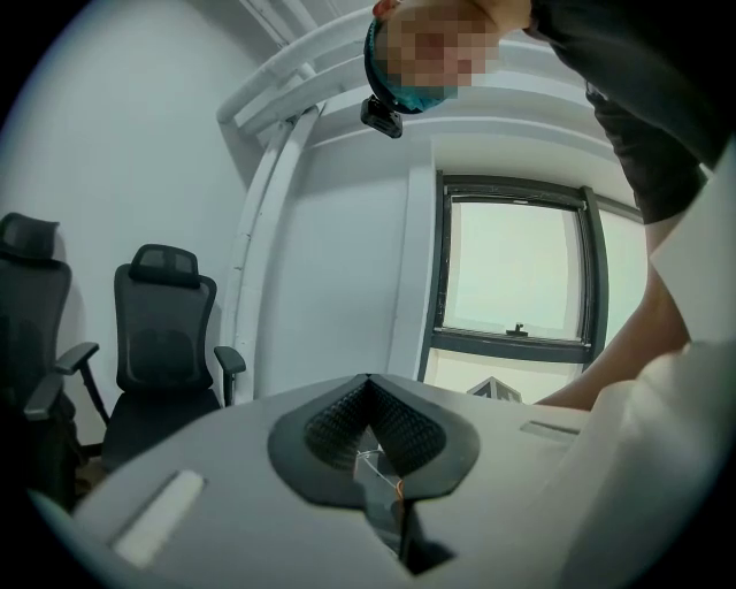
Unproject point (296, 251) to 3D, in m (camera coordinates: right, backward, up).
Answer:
(-0.368, -0.844, 0.207)

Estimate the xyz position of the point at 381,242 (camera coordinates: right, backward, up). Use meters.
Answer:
(0.054, -0.666, 0.194)

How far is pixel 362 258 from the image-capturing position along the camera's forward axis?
690 mm

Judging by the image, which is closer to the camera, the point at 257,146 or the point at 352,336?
the point at 352,336

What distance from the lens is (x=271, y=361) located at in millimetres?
848

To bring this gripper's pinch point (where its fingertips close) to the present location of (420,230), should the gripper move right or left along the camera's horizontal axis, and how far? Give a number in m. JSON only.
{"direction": "right", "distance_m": 0.181}

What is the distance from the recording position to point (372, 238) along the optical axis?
2.238 ft

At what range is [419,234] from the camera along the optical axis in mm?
589

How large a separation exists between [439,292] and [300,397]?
83.2 cm

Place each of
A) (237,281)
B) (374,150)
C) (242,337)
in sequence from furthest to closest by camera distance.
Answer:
(374,150)
(237,281)
(242,337)

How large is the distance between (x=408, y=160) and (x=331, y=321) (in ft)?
2.552

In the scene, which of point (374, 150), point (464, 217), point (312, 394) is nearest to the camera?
point (312, 394)

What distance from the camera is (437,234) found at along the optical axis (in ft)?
2.688

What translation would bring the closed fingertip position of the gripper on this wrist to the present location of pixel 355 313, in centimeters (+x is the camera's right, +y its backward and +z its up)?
(-5.4, -56.6, -3.4)

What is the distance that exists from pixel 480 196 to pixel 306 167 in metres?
1.026

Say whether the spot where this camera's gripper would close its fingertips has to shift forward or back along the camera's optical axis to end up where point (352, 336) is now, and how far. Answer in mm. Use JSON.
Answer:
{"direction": "forward", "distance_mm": 562}

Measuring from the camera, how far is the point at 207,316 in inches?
27.60

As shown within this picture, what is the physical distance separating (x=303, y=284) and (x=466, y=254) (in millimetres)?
849

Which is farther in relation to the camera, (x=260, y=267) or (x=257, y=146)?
(x=257, y=146)

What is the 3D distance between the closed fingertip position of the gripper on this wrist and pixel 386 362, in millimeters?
540

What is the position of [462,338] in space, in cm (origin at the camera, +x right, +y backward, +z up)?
(45.2, -74.6, -22.5)

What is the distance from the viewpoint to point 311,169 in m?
0.886

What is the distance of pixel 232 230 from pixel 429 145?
3.903 ft

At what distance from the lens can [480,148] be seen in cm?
59.7

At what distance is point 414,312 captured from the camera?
568mm

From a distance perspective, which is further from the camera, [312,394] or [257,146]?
[257,146]

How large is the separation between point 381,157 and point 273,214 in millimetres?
571
